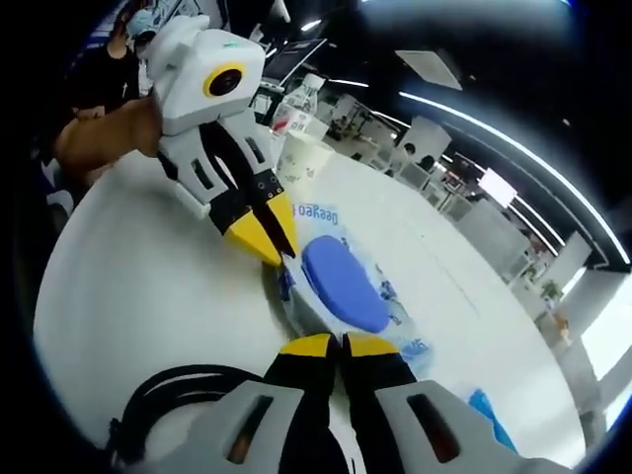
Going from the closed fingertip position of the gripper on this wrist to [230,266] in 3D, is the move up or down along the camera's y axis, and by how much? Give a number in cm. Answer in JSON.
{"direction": "up", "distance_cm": 3.5}

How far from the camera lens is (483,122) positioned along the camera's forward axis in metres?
2.915

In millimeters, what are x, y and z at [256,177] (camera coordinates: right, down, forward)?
(-60, -48, 145)

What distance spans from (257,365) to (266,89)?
29.04 inches

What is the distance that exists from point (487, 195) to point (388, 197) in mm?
3123

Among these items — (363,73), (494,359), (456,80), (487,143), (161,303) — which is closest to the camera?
(161,303)

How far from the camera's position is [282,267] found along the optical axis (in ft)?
0.496

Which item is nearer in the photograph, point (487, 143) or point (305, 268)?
point (305, 268)

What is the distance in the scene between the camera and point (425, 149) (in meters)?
4.427

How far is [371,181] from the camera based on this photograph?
652 mm

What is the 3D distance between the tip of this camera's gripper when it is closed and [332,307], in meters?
0.029

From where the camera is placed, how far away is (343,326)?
146mm

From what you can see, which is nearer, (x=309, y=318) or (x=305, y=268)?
(x=309, y=318)

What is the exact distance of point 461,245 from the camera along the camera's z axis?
0.673 metres

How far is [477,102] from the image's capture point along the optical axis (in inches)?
97.20

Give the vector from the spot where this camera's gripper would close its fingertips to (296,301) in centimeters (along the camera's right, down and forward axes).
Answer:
(-3.7, -1.5, 0.6)

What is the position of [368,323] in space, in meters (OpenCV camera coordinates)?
(0.027, 0.066, 0.158)

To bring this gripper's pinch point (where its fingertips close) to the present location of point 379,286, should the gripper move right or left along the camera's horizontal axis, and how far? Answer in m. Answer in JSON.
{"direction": "right", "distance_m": 0.036}

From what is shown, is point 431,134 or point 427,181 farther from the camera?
point 431,134

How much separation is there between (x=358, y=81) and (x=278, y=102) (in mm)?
5013

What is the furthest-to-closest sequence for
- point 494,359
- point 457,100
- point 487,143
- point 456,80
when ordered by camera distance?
1. point 487,143
2. point 457,100
3. point 456,80
4. point 494,359

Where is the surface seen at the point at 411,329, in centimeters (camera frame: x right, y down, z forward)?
(7.1, 8.3, 17.7)

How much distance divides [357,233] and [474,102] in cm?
417.3

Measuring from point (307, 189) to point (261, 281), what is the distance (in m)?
0.165

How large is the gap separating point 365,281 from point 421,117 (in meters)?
5.398

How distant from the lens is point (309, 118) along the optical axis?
0.977 feet

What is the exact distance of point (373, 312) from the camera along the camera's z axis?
0.170 m
